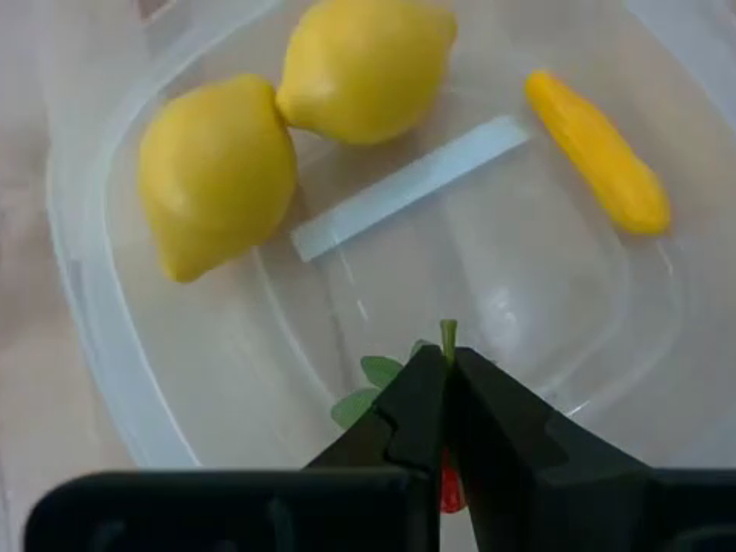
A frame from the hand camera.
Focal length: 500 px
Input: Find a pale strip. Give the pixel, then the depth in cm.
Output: (408, 187), 17.1 cm
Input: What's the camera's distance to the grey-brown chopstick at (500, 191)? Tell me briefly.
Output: I can't find the grey-brown chopstick in this picture.
